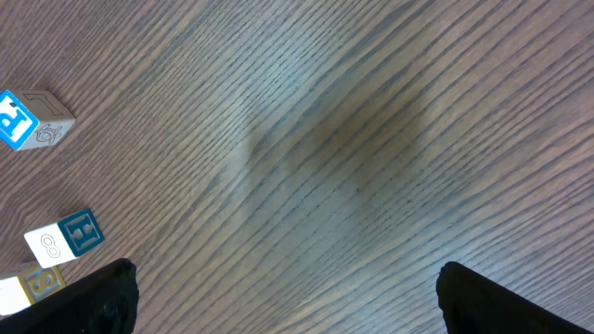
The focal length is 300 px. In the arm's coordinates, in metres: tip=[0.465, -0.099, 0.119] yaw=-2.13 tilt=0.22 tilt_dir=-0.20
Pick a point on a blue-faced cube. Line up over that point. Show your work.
Blue-faced cube: pixel (38, 120)
Spot straight below the gripper: (309, 176)
Offset right in the picture ≈ -0.185 m
Offset up in the picture ≈ 0.040 m
Picture right, in the arm's axes = (cos(yaw), sin(yaw)) = (cos(-2.13), sin(-2.13)) = (-0.531, -0.848)
Picture up, in the arm's axes = (-sin(yaw), cos(yaw)) = (0.848, -0.531)
Move = offset right * picture right + offset up * picture up = -0.185 * (-0.531, -0.848) + 0.040 * (0.848, -0.531) = (0.132, 0.136) m
Goal = tip + move = (0.465, -0.099) + (0.132, 0.136) = (0.597, 0.037) m
Distance to move = sqrt(0.132^2 + 0.136^2) = 0.190 m
Lined up to begin with (within 0.02 m)? 0.190 >= 0.02, so no
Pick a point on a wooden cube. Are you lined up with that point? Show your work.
Wooden cube: pixel (30, 282)
Spot straight below the gripper: (309, 176)
Offset right in the picture ≈ -0.221 m
Offset up in the picture ≈ -0.089 m
Picture right, in the arm's axes = (cos(yaw), sin(yaw)) = (cos(-2.13), sin(-2.13)) = (-0.531, -0.848)
Picture up, in the arm's axes = (-sin(yaw), cos(yaw)) = (0.848, -0.531)
Move = offset right * picture right + offset up * picture up = -0.221 * (-0.531, -0.848) + (-0.089) * (0.848, -0.531) = (0.042, 0.235) m
Goal = tip + move = (0.465, -0.099) + (0.042, 0.235) = (0.507, 0.136) m
Distance to move = sqrt(0.042^2 + 0.235^2) = 0.239 m
Lined up (within 0.02 m)? 0.239 >= 0.02, so no
